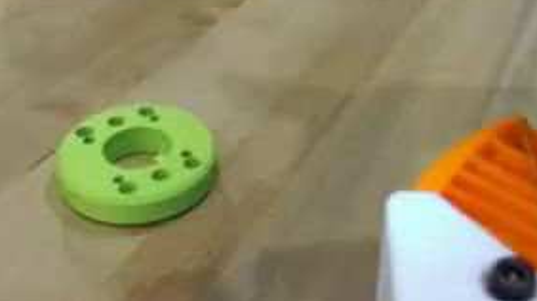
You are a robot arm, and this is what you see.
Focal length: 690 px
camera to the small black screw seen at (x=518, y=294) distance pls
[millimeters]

roughly 108 millimeters

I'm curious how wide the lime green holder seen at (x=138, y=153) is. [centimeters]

roughly 8.5 centimeters

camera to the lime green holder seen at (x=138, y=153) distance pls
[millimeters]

roughly 417 millimeters

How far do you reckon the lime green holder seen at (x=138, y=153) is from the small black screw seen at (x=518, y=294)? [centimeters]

roughly 34.6 centimeters

